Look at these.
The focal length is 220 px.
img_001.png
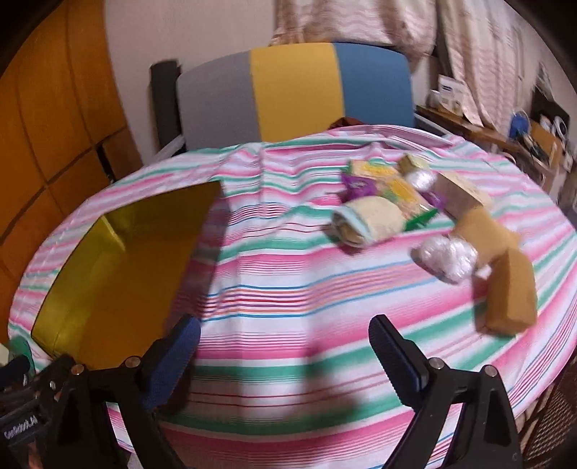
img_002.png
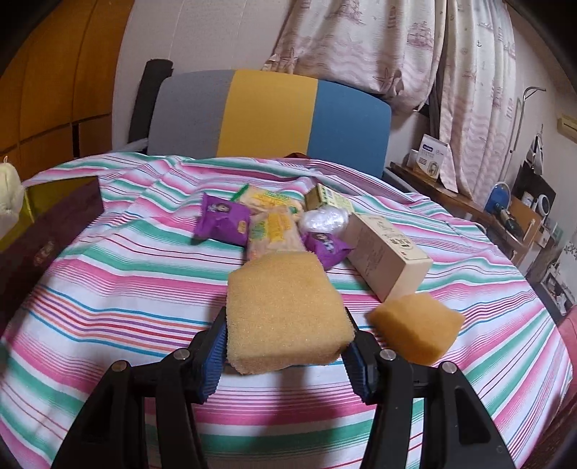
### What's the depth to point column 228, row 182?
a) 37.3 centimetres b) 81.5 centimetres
a

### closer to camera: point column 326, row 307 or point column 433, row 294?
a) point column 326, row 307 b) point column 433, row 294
a

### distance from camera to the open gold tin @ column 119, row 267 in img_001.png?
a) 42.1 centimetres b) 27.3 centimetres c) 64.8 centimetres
b

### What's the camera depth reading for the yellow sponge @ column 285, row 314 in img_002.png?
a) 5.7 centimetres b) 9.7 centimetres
b

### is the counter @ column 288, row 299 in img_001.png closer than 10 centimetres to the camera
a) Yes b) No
b

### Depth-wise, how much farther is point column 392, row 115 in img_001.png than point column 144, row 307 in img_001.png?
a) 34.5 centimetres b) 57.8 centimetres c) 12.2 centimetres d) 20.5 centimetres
b

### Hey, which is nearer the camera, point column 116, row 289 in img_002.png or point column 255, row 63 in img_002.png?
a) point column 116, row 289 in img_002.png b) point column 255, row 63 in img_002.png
a

